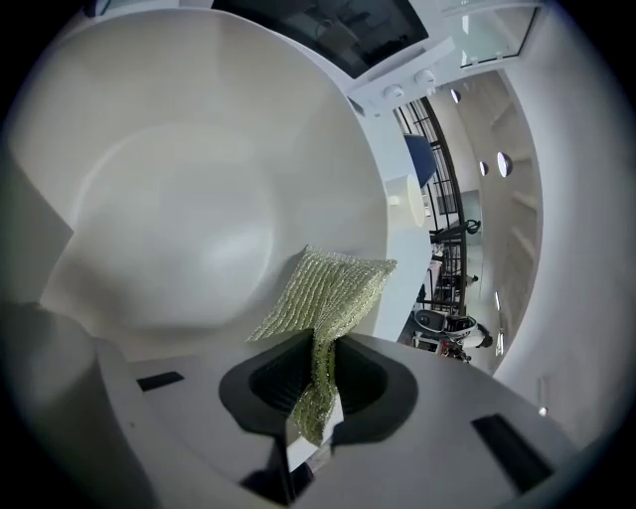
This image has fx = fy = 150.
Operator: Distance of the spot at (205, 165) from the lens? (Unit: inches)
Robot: 3.9 inches
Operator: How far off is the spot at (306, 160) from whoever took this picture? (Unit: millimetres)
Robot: 128 millimetres
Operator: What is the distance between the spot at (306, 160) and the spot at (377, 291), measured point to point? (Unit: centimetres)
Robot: 12.9 centimetres
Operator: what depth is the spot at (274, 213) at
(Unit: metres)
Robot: 0.141 metres
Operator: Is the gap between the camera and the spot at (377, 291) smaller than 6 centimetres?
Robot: no
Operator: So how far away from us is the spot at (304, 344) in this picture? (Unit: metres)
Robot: 0.087 metres
